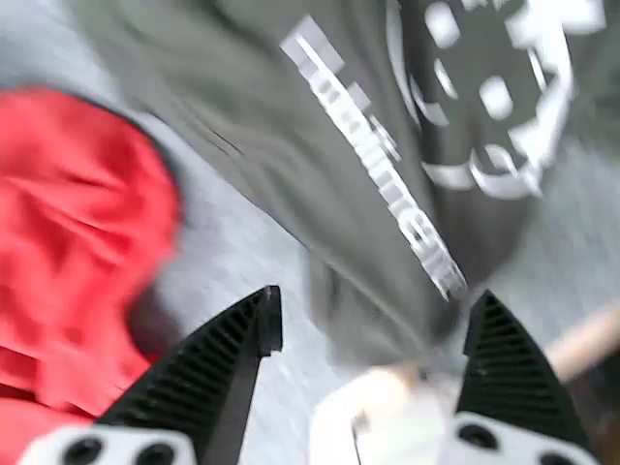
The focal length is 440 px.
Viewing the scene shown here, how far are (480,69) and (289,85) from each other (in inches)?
3.61

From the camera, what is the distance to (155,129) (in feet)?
0.789

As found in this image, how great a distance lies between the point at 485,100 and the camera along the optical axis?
0.213 m

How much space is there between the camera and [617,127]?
0.208m

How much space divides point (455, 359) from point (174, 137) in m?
0.196

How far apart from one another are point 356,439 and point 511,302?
114mm

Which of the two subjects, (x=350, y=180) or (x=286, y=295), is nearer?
(x=350, y=180)

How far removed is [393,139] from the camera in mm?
194

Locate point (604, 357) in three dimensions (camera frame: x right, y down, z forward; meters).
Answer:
(0.163, 0.070, 0.234)

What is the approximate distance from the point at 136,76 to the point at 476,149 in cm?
17.6

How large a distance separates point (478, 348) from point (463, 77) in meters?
0.155

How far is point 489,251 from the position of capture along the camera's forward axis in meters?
0.231

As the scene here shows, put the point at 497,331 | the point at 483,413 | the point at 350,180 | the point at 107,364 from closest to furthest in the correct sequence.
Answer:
1. the point at 483,413
2. the point at 497,331
3. the point at 350,180
4. the point at 107,364

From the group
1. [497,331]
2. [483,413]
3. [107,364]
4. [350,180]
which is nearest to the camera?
[483,413]

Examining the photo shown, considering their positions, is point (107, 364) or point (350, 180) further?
point (107, 364)

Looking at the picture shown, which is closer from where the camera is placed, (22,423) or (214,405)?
(214,405)

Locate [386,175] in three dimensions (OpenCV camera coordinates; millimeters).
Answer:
(39, -23, 196)

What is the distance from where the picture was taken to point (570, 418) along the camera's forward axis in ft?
0.260

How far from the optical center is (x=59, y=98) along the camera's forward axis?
0.228m

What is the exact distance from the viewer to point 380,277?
204mm

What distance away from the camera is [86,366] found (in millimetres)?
240

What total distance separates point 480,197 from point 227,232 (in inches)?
5.37

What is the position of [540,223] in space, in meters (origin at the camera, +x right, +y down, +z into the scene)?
(0.122, -0.002, 0.223)
